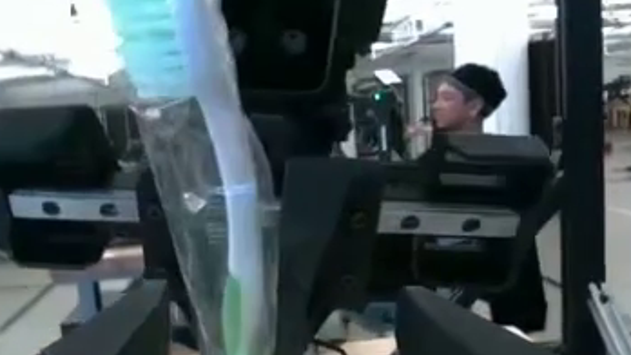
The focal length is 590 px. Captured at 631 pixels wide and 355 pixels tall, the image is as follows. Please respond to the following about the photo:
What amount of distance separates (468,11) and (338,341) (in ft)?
11.848

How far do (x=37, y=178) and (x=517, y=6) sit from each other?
4208 millimetres

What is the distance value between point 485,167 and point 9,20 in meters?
5.108

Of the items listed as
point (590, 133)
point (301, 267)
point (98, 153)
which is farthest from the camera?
point (590, 133)

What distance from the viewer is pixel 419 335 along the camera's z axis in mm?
97

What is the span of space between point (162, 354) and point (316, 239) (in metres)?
0.083

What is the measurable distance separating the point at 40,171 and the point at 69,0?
5041mm

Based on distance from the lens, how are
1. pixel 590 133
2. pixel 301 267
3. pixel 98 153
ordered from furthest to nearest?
pixel 590 133
pixel 98 153
pixel 301 267

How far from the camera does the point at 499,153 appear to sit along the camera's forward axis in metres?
0.194

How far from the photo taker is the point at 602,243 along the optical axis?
2.262 feet

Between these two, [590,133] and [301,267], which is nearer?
[301,267]

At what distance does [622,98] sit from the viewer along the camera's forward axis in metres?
4.568

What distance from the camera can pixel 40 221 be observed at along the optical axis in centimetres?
19.6

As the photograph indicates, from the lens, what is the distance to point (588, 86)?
675mm

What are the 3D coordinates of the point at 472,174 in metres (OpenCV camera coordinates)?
(0.049, 0.000, 0.196)

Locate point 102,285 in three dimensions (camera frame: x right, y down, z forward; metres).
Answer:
(-0.649, 0.328, 1.703)

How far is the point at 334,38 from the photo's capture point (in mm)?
191

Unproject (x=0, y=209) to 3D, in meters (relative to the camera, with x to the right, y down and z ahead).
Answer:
(-0.108, 0.011, 0.189)

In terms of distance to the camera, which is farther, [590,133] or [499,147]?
[590,133]

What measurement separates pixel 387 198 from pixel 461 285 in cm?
4.6

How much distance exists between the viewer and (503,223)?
7.98 inches

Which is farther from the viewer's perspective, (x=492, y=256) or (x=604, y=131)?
(x=604, y=131)

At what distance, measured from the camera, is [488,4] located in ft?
13.214
